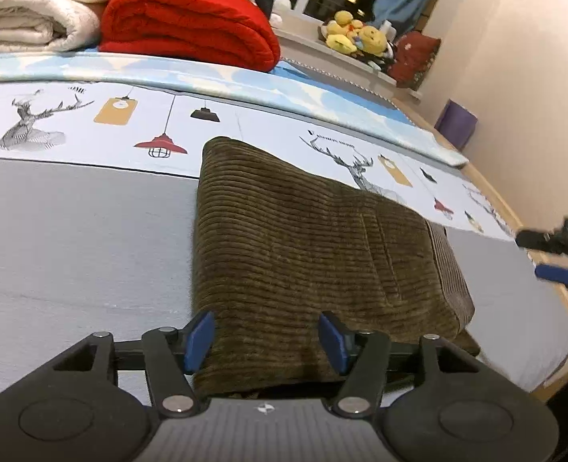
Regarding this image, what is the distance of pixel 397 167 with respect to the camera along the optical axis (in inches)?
27.99

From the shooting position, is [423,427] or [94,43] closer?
[423,427]

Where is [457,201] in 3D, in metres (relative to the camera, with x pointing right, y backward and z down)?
(0.493, -0.740, -0.089)

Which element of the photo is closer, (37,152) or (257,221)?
(257,221)

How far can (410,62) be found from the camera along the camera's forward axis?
136.7cm

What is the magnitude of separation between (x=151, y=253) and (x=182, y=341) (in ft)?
0.633

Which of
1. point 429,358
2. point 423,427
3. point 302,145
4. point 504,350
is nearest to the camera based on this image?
point 423,427

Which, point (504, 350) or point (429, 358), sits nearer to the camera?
point (429, 358)

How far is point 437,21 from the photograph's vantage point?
1289mm

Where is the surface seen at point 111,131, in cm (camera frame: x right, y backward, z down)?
(-26.3, -38.5, -15.6)

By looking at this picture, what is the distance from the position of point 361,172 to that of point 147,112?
1.405 ft

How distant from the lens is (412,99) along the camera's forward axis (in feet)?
4.982

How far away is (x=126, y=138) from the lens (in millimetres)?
386

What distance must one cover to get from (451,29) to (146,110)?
66.70 inches

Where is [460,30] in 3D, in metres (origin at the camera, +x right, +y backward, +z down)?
(1.032, -1.199, -1.162)

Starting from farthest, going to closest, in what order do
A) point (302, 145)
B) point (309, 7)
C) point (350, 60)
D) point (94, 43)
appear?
point (309, 7) > point (350, 60) > point (94, 43) > point (302, 145)

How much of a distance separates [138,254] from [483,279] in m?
0.582

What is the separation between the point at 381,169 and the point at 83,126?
0.604 meters

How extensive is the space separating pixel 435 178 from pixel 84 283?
86.8cm

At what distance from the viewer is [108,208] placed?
0.282m

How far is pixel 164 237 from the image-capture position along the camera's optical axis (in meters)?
0.284

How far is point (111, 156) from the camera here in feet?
1.127

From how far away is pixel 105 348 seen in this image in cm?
7.6
